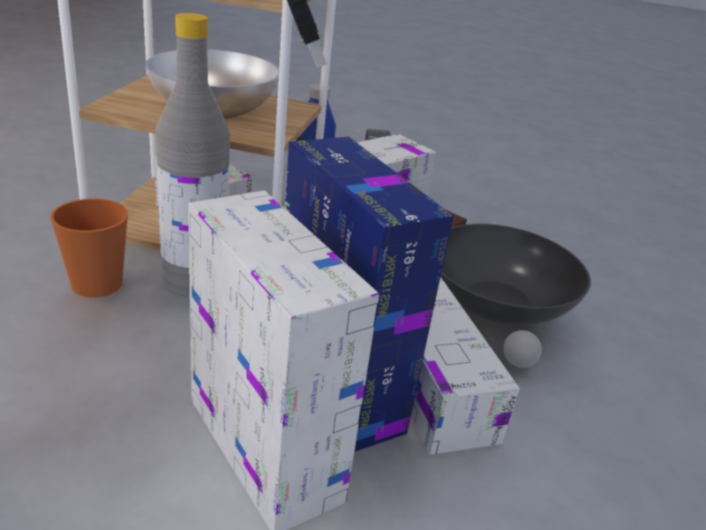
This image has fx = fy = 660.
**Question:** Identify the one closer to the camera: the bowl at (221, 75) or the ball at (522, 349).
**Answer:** the ball

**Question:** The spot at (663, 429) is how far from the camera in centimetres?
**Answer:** 66.0 cm

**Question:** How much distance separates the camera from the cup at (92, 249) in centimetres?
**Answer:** 70.1 cm

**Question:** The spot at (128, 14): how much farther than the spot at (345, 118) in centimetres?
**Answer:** 56.2 cm

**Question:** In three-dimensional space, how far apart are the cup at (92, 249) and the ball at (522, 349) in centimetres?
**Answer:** 46.5 cm

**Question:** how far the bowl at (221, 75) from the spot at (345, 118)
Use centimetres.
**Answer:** 50.5 cm

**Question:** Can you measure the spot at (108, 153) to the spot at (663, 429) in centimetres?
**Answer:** 88.8 cm

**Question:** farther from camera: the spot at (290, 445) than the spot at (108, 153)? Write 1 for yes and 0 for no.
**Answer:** 0

